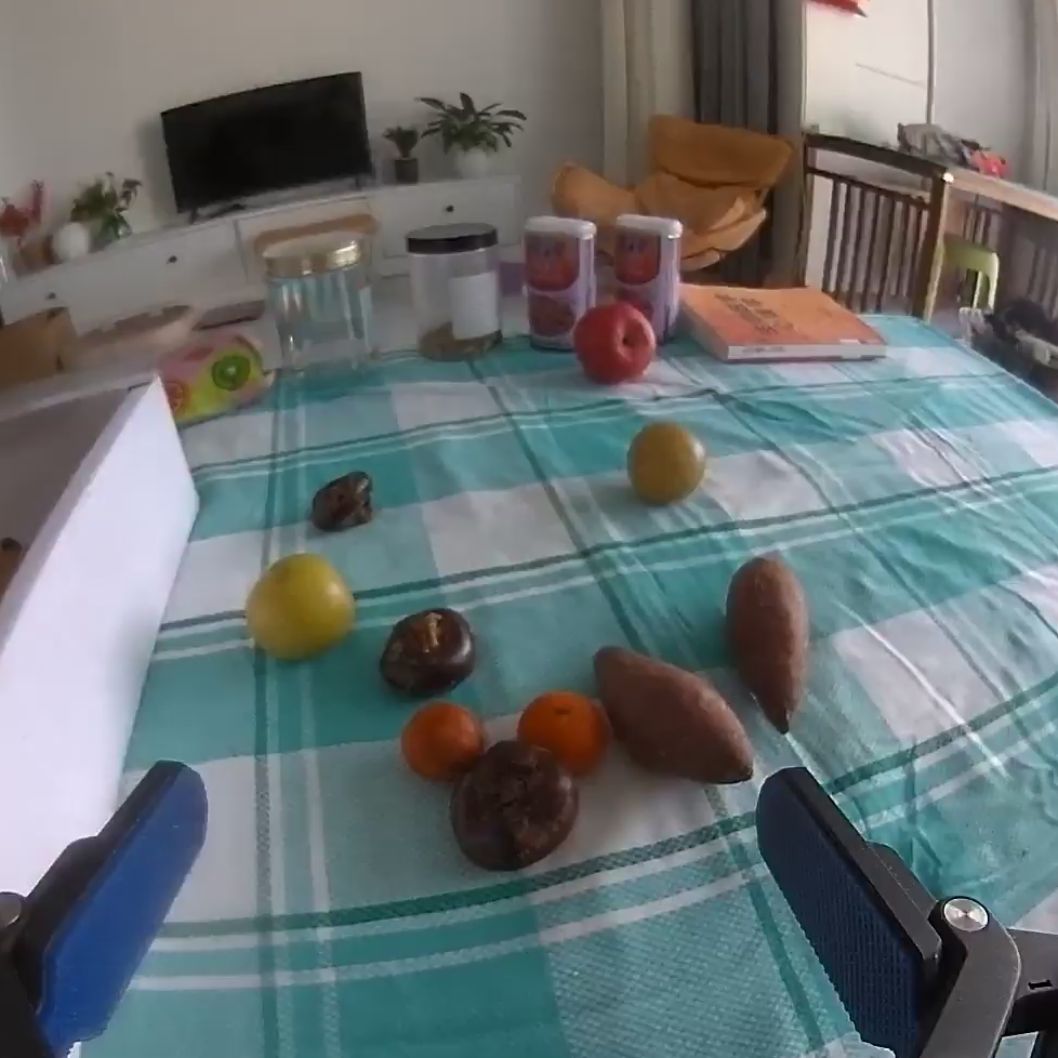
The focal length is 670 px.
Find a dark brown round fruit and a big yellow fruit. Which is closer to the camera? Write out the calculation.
Dark brown round fruit: at (344, 503), depth ≈ 38.9 cm
Big yellow fruit: at (296, 606), depth ≈ 30.1 cm
Depths: 30.1 < 38.9
Closer to the camera: big yellow fruit
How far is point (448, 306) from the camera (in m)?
0.579
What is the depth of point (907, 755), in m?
0.251
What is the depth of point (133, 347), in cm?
230.9
